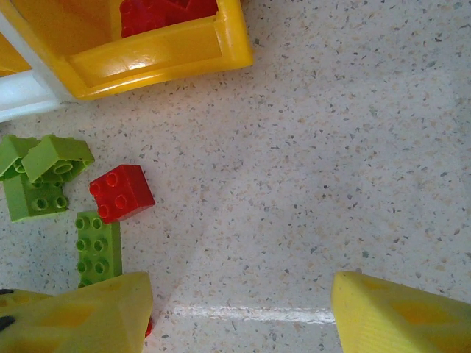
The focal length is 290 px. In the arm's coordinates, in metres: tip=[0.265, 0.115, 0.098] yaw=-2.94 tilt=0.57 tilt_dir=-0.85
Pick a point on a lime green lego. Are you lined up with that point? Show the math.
Lime green lego: at (98, 243)
Spot straight below the gripper: (284, 238)
Error right in the picture ≈ -0.132 m
Error up in the picture ≈ -0.007 m
Picture right, in the arm's axes = (cos(yaw), sin(yaw)) = (cos(-2.94), sin(-2.94)) = (-0.980, -0.200)
Picture up, in the arm's axes = (-sin(yaw), cos(yaw)) = (0.200, -0.980)
Move = error right × picture right + error up × picture up = -0.132 × (-0.980, -0.200) + (-0.007) × (0.200, -0.980) = (0.128, 0.033) m
Goal = tip + move = (0.265, 0.115) + (0.128, 0.033) = (0.393, 0.148) m
Distance to move = √(0.128² + 0.033²) = 0.132 m
Lined up (within 0.02 m)? 0.132 ≥ 0.02, so no
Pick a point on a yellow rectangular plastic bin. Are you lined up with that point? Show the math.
Yellow rectangular plastic bin: at (74, 34)
Spot straight below the gripper: (284, 238)
Error right in the picture ≈ -0.119 m
Error up in the picture ≈ 0.127 m
Picture right, in the arm's axes = (cos(yaw), sin(yaw)) = (cos(-2.94), sin(-2.94)) = (-0.980, -0.200)
Picture up, in the arm's axes = (-sin(yaw), cos(yaw)) = (0.200, -0.980)
Move = error right × picture right + error up × picture up = -0.119 × (-0.980, -0.200) + 0.127 × (0.200, -0.980) = (0.142, -0.101) m
Goal = tip + move = (0.265, 0.115) + (0.142, -0.101) = (0.407, 0.014) m
Distance to move = √(0.142² + (-0.101)²) = 0.174 m
Lined up (within 0.02 m)? 0.174 ≥ 0.02, so no
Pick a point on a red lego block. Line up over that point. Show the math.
Red lego block: at (121, 193)
Spot straight below the gripper: (284, 238)
Error right in the picture ≈ -0.103 m
Error up in the picture ≈ 0.029 m
Picture right, in the arm's axes = (cos(yaw), sin(yaw)) = (cos(-2.94), sin(-2.94)) = (-0.980, -0.200)
Picture up, in the arm's axes = (-sin(yaw), cos(yaw)) = (0.200, -0.980)
Move = error right × picture right + error up × picture up = -0.103 × (-0.980, -0.200) + 0.029 × (0.200, -0.980) = (0.107, -0.008) m
Goal = tip + move = (0.265, 0.115) + (0.107, -0.008) = (0.372, 0.107) m
Distance to move = √(0.107² + (-0.008)²) = 0.107 m
Lined up before the move (within 0.02 m)? 0.107 ≥ 0.02, so no
